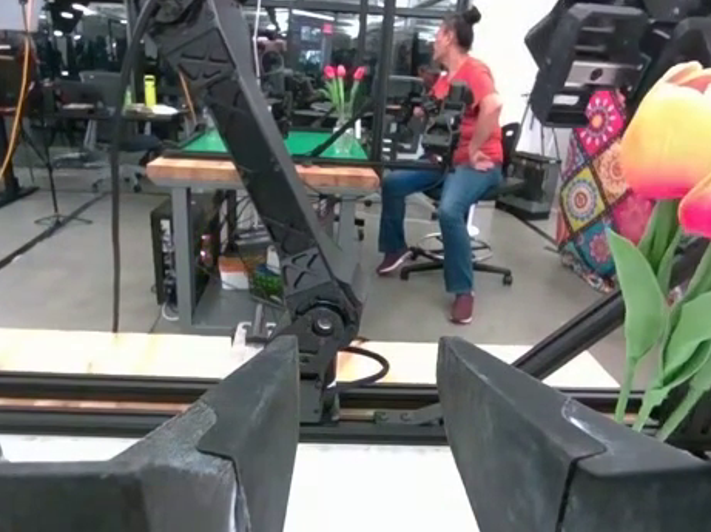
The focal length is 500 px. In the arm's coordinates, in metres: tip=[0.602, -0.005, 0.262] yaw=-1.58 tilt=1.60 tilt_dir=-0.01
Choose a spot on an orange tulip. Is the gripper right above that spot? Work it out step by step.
Orange tulip: at (679, 138)
Going straight down, the gripper lands: below the image
Offset right in the image ≈ 0.104 m
Offset up in the image ≈ 0.071 m
Image right, in the arm's axes = (cos(yaw), sin(yaw)) = (cos(-1.58), sin(-1.58)) = (-0.009, -1.000)
Image up, in the arm's axes = (-sin(yaw), cos(yaw)) = (1.000, -0.009)
Move = offset right × image right + offset up × image up = 0.104 × (-0.009, -1.000) + 0.071 × (1.000, -0.009) = (0.070, -0.105) m
New position = tip + move = (0.602, -0.005) + (0.070, -0.105) = (0.672, -0.110) m
Length of the move = √(0.070² + (-0.105)²) = 0.126 m
Lined up (within 0.02 m)? 0.126 ≥ 0.02, so no
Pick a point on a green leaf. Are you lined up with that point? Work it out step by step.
Green leaf: at (645, 299)
Going straight down, the gripper lands: below the image
Offset right in the image ≈ 0.125 m
Offset up in the image ≈ 0.096 m
Image right, in the arm's axes = (cos(yaw), sin(yaw)) = (cos(-1.58), sin(-1.58)) = (-0.009, -1.000)
Image up, in the arm's axes = (-sin(yaw), cos(yaw)) = (1.000, -0.009)
Move = offset right × image right + offset up × image up = 0.125 × (-0.009, -1.000) + 0.096 × (1.000, -0.009) = (0.095, -0.126) m
New position = tip + move = (0.602, -0.005) + (0.095, -0.126) = (0.697, -0.131) m
Length of the move = √(0.095² + (-0.126)²) = 0.158 m
Lined up (within 0.02 m)? 0.158 ≥ 0.02, so no
